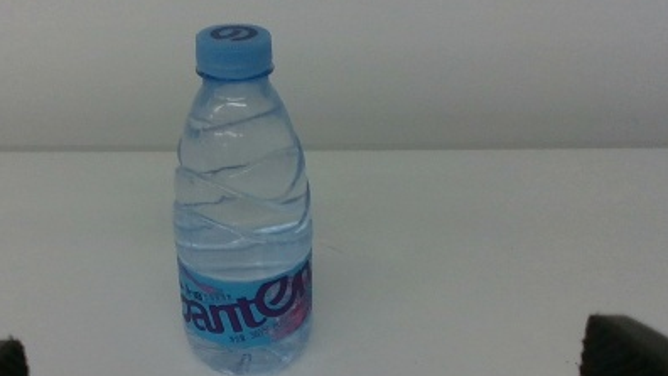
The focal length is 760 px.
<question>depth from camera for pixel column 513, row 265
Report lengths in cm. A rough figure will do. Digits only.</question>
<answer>46</answer>
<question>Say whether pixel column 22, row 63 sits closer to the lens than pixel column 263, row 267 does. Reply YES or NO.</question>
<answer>NO</answer>
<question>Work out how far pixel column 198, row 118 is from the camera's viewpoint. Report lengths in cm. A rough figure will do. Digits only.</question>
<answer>31</answer>
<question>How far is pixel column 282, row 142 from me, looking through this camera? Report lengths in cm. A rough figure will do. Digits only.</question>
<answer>31</answer>
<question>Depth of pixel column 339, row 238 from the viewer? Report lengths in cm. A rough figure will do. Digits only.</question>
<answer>48</answer>
